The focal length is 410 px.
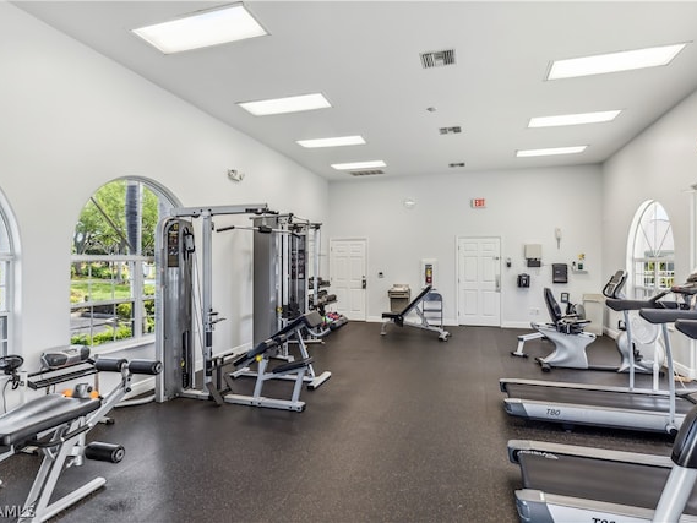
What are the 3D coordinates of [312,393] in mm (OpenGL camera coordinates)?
(-381, -1413, -4356)

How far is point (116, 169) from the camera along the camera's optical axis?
3.97 metres

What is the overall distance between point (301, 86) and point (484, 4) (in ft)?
6.74

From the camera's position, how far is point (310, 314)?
13.7ft

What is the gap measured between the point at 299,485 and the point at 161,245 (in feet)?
8.81

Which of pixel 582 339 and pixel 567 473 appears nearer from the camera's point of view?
pixel 567 473

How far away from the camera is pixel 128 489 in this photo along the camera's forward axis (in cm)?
250

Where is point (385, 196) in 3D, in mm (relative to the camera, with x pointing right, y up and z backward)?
(837, 1485, -9378)

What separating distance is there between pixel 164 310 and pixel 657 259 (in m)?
6.58

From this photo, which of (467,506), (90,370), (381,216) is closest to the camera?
(467,506)

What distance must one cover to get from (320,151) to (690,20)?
4.98m

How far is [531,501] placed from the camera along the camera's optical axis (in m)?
2.10

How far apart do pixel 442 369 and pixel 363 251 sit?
14.9ft

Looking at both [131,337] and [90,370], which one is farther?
[131,337]

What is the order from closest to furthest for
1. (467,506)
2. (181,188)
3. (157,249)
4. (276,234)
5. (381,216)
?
(467,506), (157,249), (181,188), (276,234), (381,216)

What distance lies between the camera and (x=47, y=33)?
10.9 ft

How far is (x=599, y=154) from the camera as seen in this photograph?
292 inches

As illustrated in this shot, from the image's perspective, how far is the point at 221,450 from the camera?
3.03m

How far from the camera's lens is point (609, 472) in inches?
97.1

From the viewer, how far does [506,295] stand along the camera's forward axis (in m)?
8.58

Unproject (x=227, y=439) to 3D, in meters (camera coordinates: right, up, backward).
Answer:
(-0.96, -1.41, -3.22)

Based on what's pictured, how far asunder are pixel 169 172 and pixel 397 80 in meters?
2.74
